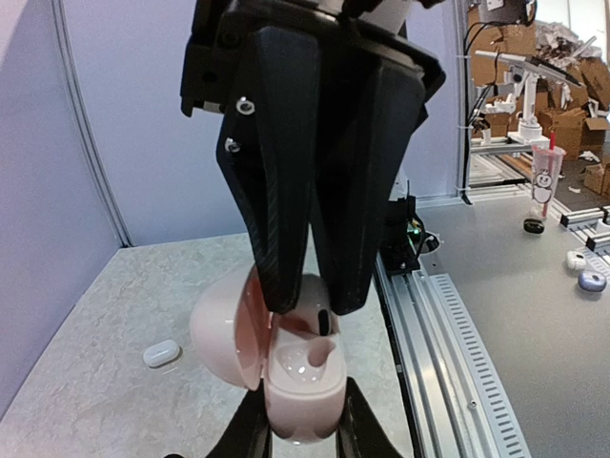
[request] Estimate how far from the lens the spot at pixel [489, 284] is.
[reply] 52.7 cm.
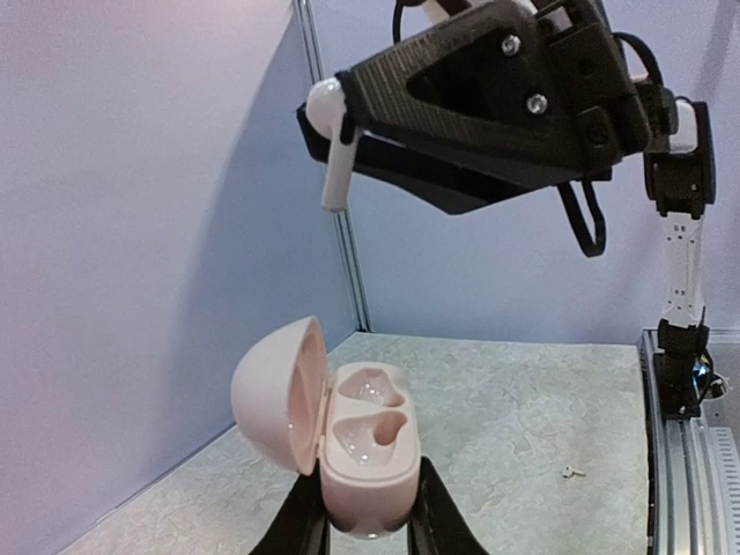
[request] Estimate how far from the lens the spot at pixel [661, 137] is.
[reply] 19.5 cm.
